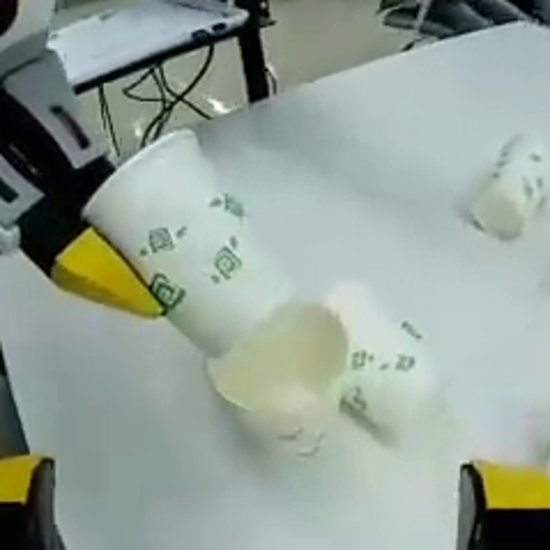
<question>With the gripper camera fixed, should the cup at pixel (171, 217) be shifted right or left to centre it horizontally?
1) left
2) right</question>
<answer>2</answer>
<question>Is the cup at pixel (171, 217) narrow enough to grasp if the fingers open to 100 mm?
1) Yes
2) No</question>
<answer>1</answer>
